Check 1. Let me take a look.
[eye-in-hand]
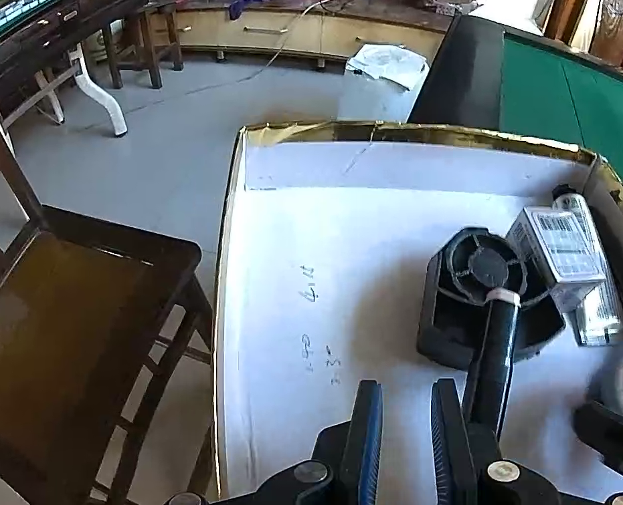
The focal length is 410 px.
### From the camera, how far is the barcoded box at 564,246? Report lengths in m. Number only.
0.163

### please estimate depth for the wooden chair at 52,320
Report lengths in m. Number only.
0.517

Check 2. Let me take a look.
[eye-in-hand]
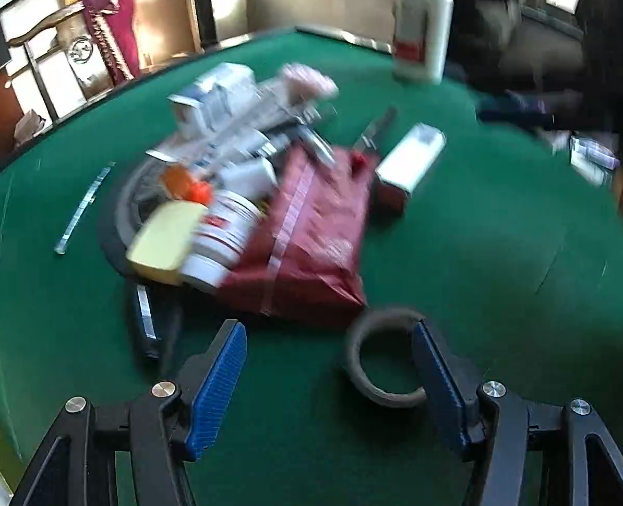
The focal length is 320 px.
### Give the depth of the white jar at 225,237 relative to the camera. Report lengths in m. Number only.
0.189

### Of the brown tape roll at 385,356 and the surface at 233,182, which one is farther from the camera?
surface at 233,182

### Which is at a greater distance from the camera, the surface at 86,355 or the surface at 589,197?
surface at 589,197

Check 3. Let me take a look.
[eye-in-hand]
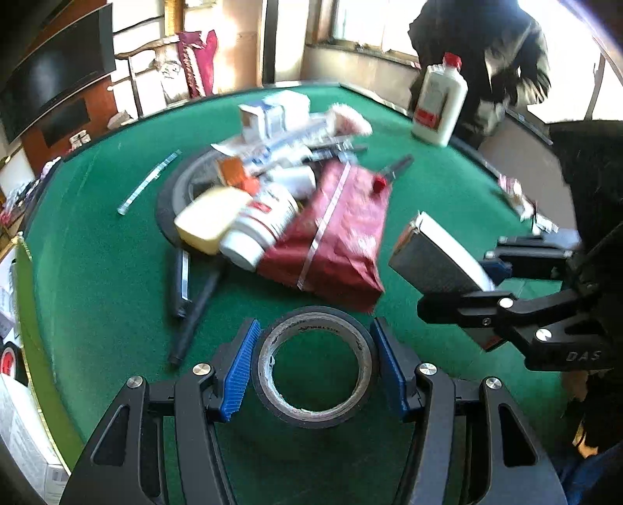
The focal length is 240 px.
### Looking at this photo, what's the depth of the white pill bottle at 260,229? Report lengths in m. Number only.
0.157

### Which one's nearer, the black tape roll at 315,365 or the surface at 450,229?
black tape roll at 315,365

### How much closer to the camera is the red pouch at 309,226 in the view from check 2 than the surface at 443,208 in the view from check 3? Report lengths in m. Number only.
0.051

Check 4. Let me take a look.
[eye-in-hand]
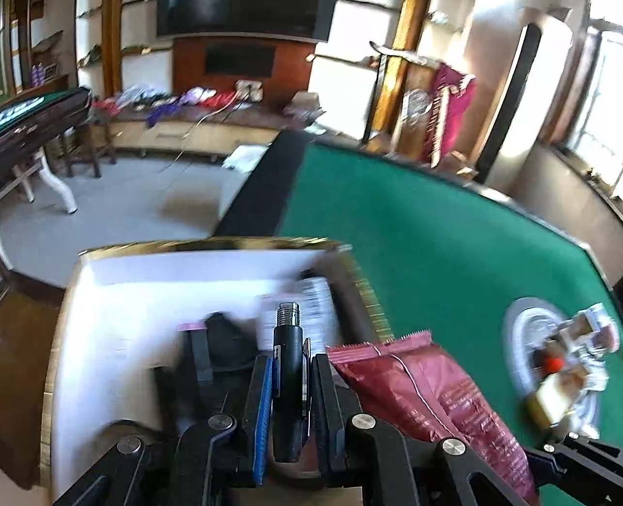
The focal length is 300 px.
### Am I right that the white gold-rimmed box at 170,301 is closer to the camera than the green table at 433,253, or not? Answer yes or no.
yes

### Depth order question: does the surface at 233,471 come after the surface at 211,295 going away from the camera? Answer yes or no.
no

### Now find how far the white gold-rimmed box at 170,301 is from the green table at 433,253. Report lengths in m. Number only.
0.316

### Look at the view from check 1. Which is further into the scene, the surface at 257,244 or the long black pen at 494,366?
surface at 257,244

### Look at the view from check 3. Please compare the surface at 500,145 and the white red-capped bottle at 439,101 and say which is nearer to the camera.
white red-capped bottle at 439,101

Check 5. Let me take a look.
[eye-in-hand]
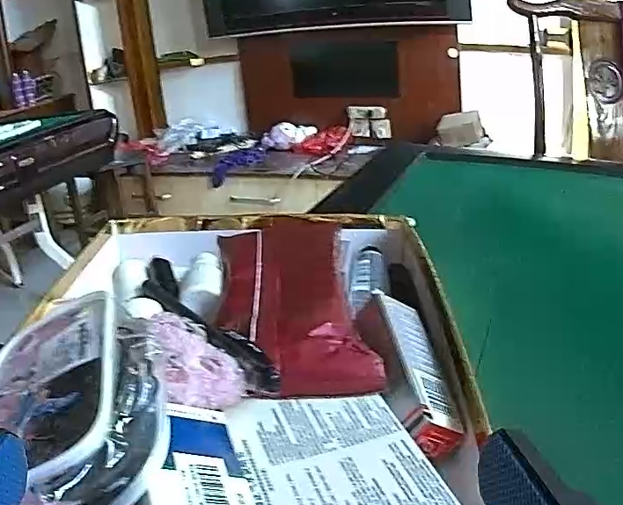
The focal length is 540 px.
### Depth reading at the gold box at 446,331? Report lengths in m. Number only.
0.260

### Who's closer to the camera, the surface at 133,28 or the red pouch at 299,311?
red pouch at 299,311

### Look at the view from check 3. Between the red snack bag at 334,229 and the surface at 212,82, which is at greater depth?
surface at 212,82

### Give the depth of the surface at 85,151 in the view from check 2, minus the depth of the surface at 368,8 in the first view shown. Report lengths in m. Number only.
-1.291

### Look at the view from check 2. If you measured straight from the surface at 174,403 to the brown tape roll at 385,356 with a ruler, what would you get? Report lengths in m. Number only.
0.132

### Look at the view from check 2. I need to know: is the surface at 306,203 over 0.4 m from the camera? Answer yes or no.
no

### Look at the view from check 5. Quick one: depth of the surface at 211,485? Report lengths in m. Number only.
0.153

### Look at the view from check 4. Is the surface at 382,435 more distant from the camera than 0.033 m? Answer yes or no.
yes

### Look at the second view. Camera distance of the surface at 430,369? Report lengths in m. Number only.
0.087

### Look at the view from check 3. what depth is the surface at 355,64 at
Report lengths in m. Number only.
1.190

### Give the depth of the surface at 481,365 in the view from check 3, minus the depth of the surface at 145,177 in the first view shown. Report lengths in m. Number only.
-1.285

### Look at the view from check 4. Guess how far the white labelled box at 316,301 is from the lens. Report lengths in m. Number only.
0.234

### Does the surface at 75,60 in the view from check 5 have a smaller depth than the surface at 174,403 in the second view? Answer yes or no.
no

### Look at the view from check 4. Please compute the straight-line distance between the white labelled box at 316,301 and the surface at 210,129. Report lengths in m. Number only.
1.803

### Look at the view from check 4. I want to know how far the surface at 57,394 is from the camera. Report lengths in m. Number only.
0.116

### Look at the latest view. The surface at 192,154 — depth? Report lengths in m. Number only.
2.527

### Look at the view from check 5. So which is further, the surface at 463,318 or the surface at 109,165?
surface at 109,165

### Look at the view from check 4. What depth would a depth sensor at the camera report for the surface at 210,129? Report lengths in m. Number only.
1.706

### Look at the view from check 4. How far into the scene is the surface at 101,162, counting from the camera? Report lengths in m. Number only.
1.735

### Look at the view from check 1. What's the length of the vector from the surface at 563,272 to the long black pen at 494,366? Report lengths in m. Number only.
0.067

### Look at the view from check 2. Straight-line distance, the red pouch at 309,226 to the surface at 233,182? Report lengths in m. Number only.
0.074

